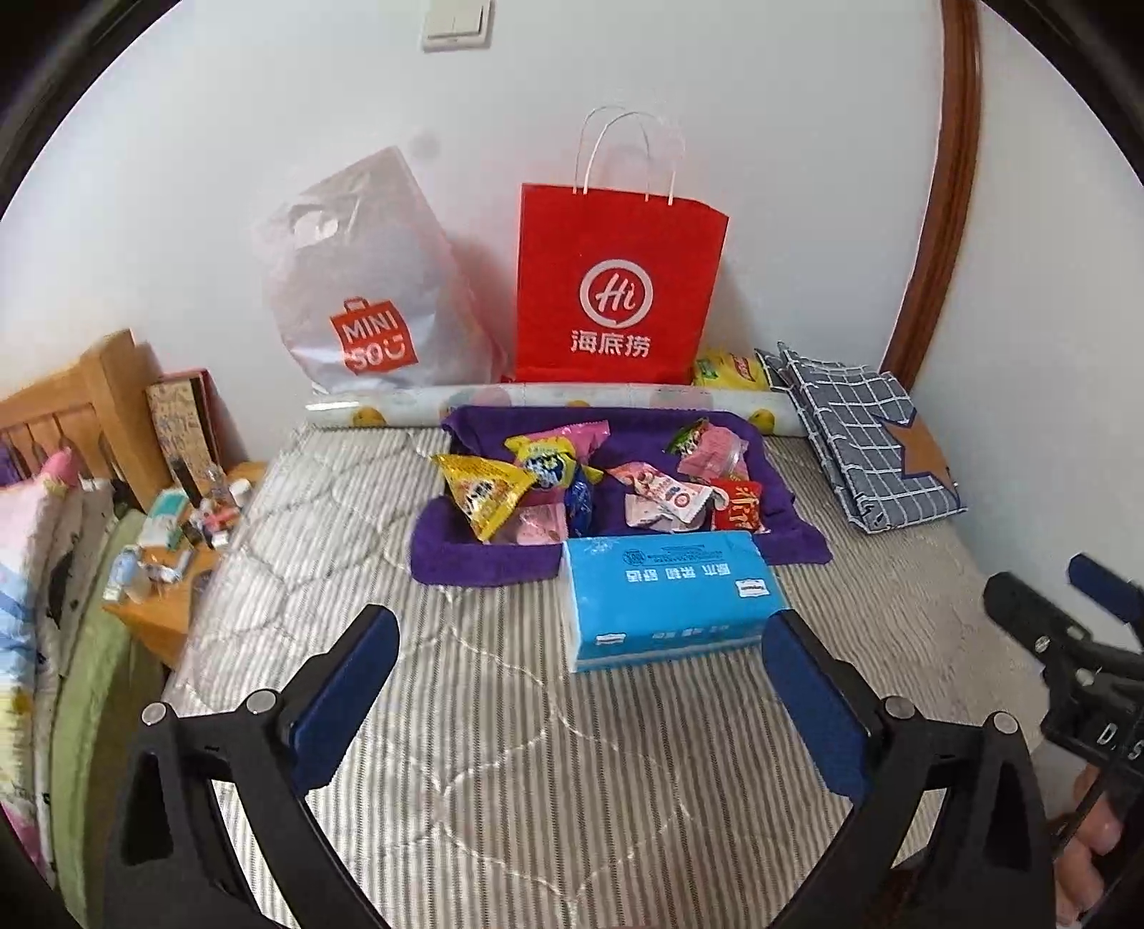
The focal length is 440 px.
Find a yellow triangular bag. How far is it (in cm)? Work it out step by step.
Position in the image: (483, 494)
Edges: (453, 502), (513, 465)
Size in pixels = √((513 - 453)² + (502 - 465)²) = 70 px
Actual size ≈ 6.0 cm
Distance from the camera = focal length × actual size / size in pixels = 440 × 6.0 / 70 = 37.7 cm
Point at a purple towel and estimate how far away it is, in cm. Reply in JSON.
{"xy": [458, 558], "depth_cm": 33.2}
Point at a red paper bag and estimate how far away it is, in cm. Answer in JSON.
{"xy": [619, 286], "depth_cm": 46.8}
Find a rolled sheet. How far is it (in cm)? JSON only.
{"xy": [401, 411], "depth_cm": 47.5}
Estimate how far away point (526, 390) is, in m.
0.49
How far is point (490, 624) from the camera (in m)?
0.32
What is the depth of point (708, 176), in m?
0.48
